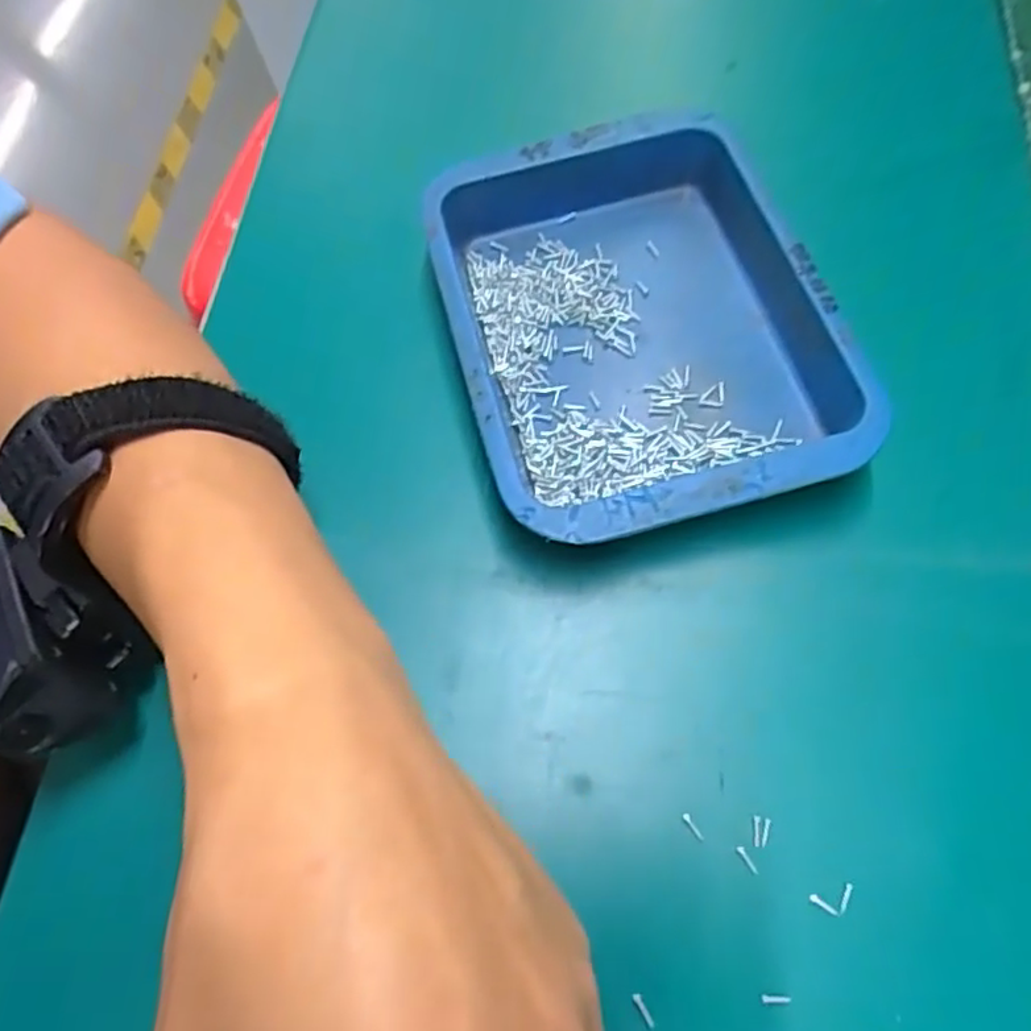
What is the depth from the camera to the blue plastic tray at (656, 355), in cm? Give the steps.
Edges: (598, 125), (709, 511)
Real size across the view ≈ 13.6 cm
Apparent size = √((709 − 598)² + (511 − 125)²) = 402 px
Focal length ≈ 800 px
Depth = focal length × real size ÷ apparent size = 800 × 13.6 ÷ 402 = 27.1 cm
